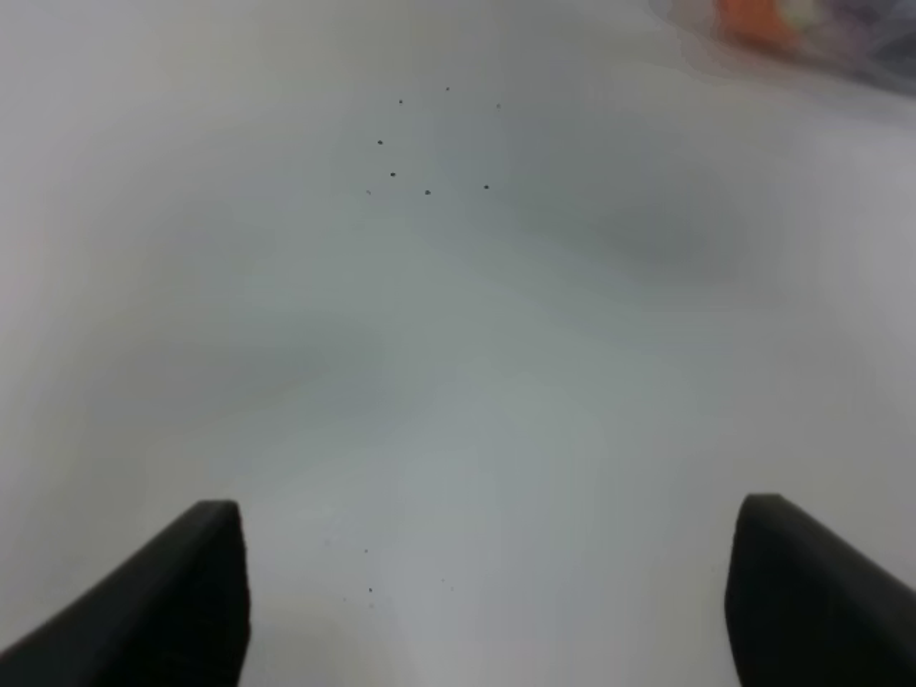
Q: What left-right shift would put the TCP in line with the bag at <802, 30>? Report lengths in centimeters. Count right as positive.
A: 15.6
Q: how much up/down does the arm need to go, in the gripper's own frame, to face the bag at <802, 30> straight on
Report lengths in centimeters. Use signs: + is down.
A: -5.2
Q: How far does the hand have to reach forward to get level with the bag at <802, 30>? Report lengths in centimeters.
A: 33.2
